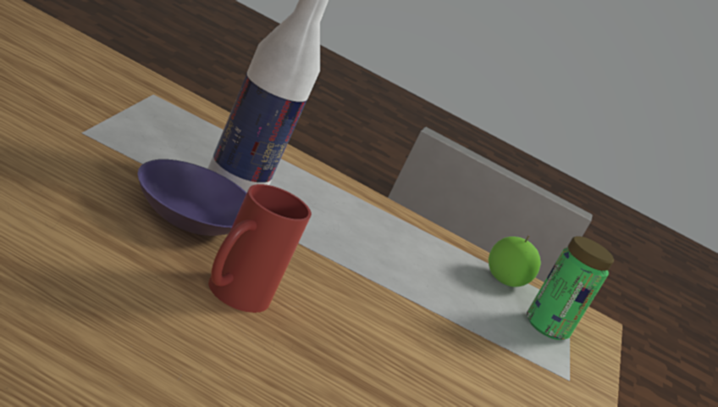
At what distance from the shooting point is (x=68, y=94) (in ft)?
4.180

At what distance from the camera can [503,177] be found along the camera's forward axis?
3855mm

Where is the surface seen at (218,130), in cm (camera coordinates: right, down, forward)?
(-19.4, -10.1, 138.4)

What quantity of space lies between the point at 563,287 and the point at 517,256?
0.097 metres

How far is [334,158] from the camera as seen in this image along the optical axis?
14.142 feet

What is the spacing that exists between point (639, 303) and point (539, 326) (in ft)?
10.714

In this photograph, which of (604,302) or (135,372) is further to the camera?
(604,302)

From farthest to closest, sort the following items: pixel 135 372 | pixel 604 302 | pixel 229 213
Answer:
pixel 604 302
pixel 229 213
pixel 135 372

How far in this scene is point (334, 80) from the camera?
5352 mm

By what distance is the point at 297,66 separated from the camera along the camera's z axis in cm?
112.0

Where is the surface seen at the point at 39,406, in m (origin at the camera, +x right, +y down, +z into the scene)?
(-0.239, 0.152, 0.750)

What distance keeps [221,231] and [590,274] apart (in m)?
0.450

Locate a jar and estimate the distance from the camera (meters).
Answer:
[570,288], 1.216 meters

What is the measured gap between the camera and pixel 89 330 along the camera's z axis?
2.818ft

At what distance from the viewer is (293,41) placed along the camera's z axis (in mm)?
1117

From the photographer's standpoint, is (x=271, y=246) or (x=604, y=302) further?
(x=604, y=302)

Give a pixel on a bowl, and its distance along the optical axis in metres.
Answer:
(191,196), 1.154 metres

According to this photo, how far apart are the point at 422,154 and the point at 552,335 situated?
2.702 meters

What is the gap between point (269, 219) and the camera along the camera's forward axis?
953 millimetres
